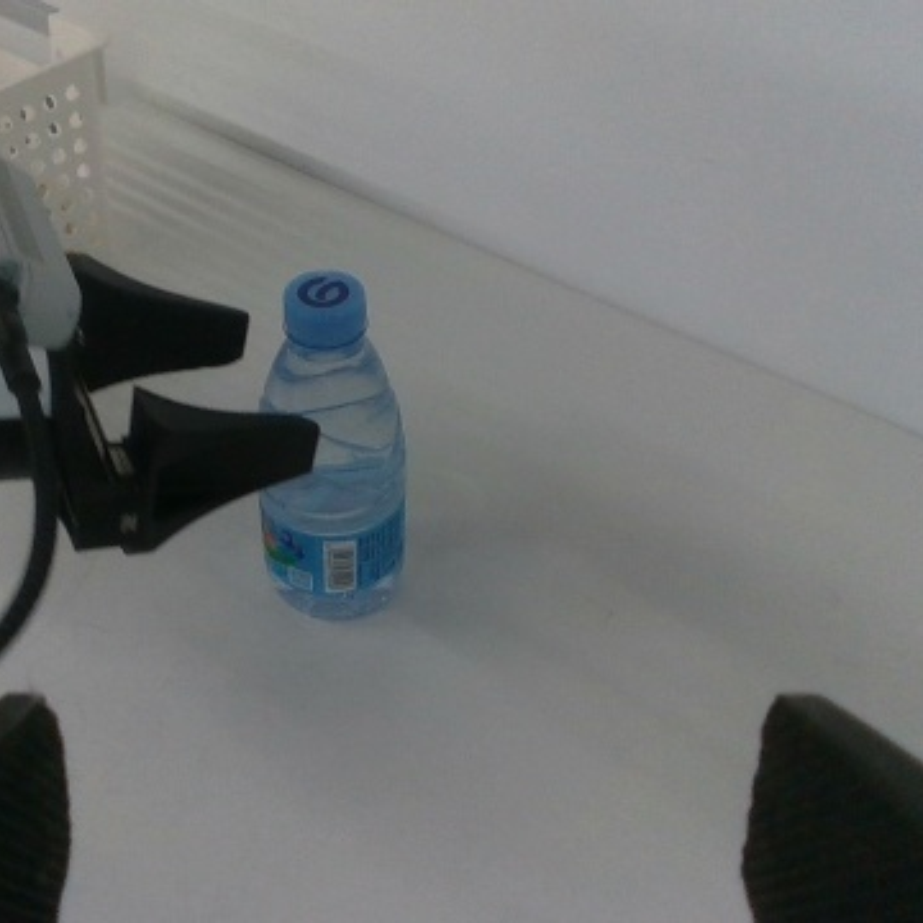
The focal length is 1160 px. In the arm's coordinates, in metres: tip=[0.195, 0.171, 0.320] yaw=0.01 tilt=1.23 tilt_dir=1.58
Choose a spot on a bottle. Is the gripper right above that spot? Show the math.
Bottle: pixel (334, 462)
Going straight down, the gripper lands: below the image
Gap right in the image ≈ -0.015 m
Gap up in the image ≈ 0.272 m
Image right, in the arm's axes = (cos(yaw), sin(yaw)) = (cos(0.01), sin(0.01)) = (1.000, 0.010)
Image up, in the arm's axes = (-sin(yaw), cos(yaw)) = (-0.010, 1.000)
Move = gap right × image right + gap up × image up = -0.015 × (1.000, 0.010) + 0.272 × (-0.010, 1.000) = (-0.018, 0.272) m
New position = tip + move = (0.195, 0.171) + (-0.018, 0.272) = (0.177, 0.443) m
Length of the move = √((-0.018)² + 0.272²) = 0.273 m
Lined up (within 0.02 m)? 0.273 ≥ 0.02, so no
